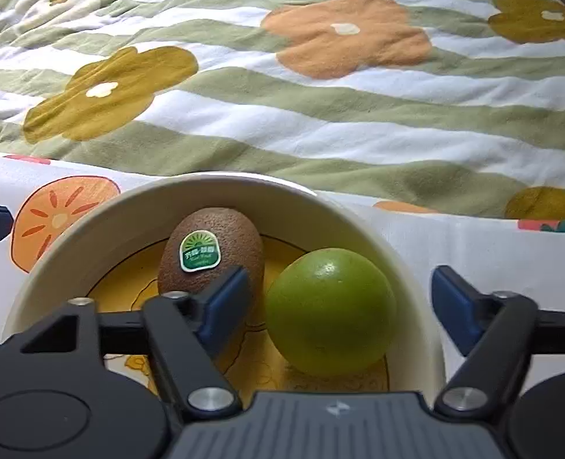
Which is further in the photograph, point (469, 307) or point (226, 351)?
point (226, 351)

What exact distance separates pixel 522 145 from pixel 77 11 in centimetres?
92.8

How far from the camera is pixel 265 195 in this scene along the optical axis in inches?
8.49

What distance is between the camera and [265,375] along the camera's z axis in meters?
0.192

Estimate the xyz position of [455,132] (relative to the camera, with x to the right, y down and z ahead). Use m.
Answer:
(0.220, -0.122, 0.513)

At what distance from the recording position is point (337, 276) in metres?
0.150

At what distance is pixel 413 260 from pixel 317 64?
0.474 metres

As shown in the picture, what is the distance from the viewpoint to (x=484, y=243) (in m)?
0.226

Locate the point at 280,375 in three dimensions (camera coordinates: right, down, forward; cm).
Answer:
(-0.2, 6.7, 19.1)

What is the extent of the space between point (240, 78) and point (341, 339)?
52.7 cm

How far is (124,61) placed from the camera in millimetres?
658

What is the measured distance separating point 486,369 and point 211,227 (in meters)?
0.148

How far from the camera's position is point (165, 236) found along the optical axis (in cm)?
23.1

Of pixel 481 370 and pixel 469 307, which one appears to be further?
pixel 469 307

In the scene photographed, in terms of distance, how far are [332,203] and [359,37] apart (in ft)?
1.793

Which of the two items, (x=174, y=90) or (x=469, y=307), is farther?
(x=174, y=90)

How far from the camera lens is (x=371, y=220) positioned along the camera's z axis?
24.3 centimetres

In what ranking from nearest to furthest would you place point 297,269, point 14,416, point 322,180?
point 14,416
point 297,269
point 322,180

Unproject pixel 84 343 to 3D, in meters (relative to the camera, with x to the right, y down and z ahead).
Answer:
(-0.039, 0.023, 0.077)

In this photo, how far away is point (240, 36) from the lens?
2.199ft

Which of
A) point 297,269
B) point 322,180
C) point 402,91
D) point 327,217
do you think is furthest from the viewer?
point 402,91

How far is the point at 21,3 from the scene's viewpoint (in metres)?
0.838
